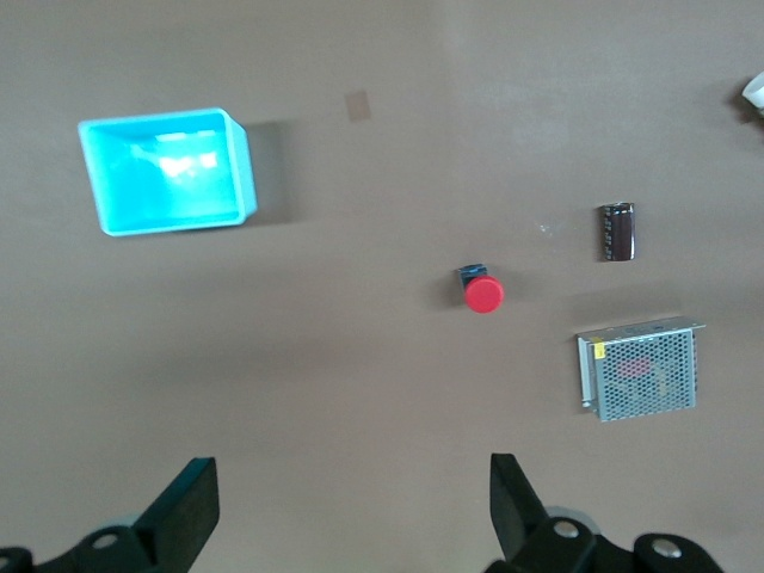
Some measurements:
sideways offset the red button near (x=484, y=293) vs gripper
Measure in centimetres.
right 10.8 centimetres

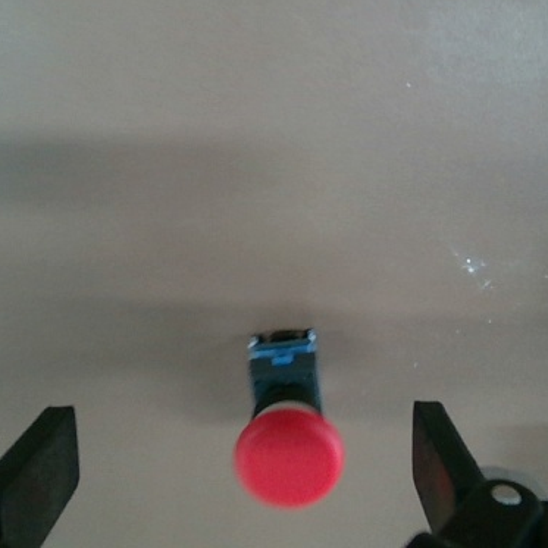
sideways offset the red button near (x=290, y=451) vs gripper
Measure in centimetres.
right 1.3 centimetres

